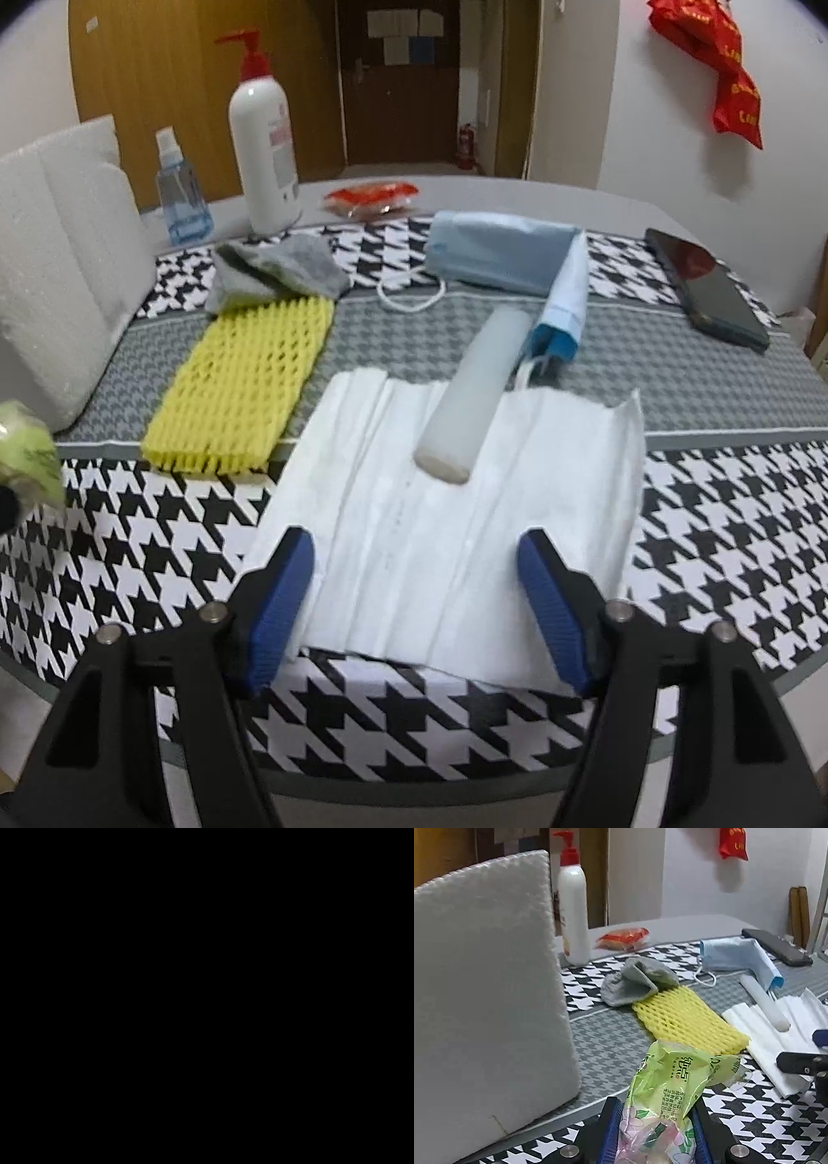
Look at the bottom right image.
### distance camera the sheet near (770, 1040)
about 21.0 cm

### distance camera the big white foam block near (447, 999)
about 9.4 cm

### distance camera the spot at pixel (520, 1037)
about 12.6 cm

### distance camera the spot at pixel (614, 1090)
about 18.0 cm

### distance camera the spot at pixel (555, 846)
about 312.6 cm

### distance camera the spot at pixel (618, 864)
about 173.8 cm

